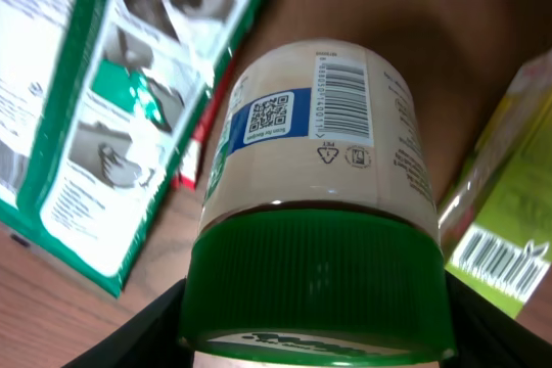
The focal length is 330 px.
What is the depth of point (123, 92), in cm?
17.8
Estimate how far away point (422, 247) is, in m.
0.074
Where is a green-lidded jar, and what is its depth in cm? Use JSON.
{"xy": [315, 291], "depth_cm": 6.2}
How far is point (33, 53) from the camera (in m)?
0.181
